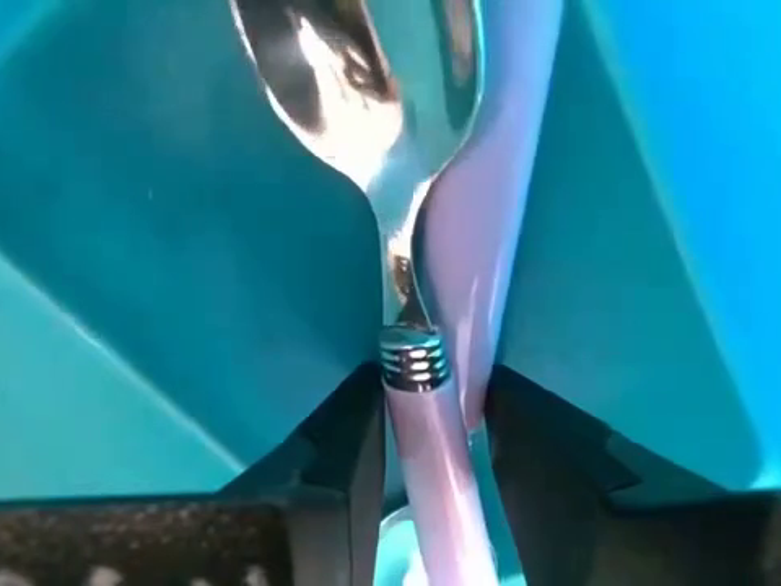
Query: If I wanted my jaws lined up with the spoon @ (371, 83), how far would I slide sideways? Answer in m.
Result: Roughly 0.015 m to the left.
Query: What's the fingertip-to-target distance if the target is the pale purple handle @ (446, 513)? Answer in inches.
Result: The pale purple handle @ (446, 513) is 1.0 in away.
